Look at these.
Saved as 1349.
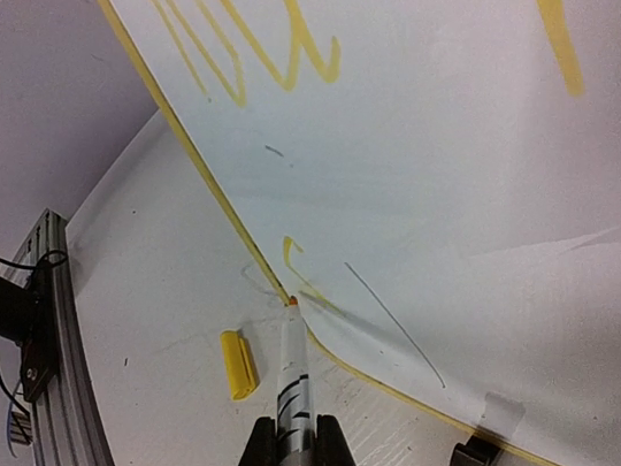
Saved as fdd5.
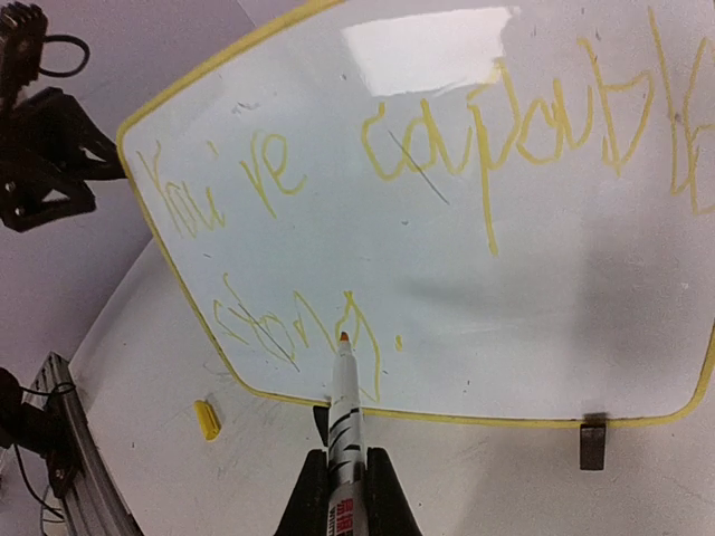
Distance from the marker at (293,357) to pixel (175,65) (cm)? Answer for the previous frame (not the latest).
8.6 centimetres.

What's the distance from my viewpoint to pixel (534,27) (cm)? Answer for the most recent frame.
9.0 centimetres.

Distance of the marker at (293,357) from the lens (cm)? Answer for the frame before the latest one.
11.2 centimetres.

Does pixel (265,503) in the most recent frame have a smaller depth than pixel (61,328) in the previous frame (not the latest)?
Yes.

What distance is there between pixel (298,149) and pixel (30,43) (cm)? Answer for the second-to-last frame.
52.3 centimetres.

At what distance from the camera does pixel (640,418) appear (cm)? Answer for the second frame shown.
13.9 centimetres.

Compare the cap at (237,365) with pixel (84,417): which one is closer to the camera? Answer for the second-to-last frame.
The cap at (237,365).

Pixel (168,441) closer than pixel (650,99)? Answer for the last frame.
No.

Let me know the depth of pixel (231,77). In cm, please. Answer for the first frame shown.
7.7 centimetres.

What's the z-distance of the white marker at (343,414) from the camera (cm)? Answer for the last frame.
10.3 centimetres.

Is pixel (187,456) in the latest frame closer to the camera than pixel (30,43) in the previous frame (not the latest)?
Yes.

